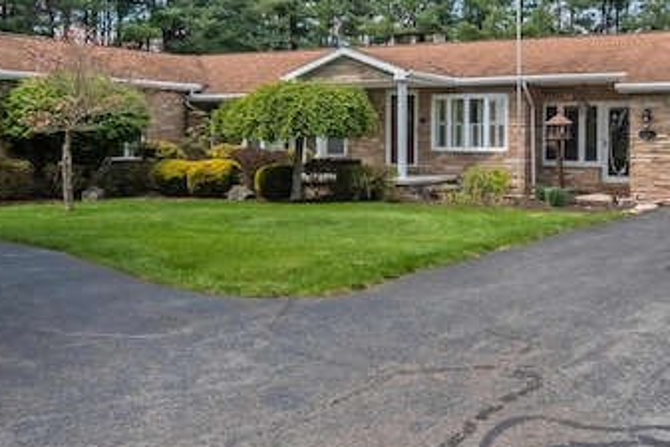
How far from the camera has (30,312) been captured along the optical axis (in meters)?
7.83

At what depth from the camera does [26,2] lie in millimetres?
33435

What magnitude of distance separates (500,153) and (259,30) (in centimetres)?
2350

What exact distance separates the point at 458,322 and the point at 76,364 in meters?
3.09

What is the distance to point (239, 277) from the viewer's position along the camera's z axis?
29.8 feet

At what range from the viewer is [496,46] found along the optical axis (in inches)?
877

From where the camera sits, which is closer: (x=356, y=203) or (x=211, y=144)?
(x=356, y=203)

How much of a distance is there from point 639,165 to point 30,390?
14.3 meters

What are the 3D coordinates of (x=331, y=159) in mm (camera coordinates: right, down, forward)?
(-73, -1503, 18888)

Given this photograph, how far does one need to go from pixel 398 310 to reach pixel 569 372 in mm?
2295

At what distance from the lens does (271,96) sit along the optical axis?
17183mm

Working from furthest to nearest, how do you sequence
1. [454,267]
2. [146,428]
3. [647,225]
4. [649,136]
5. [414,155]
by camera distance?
[414,155] → [649,136] → [647,225] → [454,267] → [146,428]

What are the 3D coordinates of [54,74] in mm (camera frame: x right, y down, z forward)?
(-6070, -3282, 18080)

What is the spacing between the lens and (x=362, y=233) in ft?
40.4

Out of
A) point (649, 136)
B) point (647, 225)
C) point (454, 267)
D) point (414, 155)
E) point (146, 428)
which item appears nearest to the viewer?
point (146, 428)

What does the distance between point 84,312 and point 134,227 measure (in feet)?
18.6

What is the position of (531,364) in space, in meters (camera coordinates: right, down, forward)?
(1.41, 1.01, 5.74)

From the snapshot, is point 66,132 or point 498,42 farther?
point 498,42

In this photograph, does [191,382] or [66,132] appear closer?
[191,382]

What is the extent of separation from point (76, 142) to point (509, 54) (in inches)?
437

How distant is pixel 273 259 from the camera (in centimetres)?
1001

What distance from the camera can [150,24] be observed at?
37.5 meters

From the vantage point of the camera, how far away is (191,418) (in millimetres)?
4950
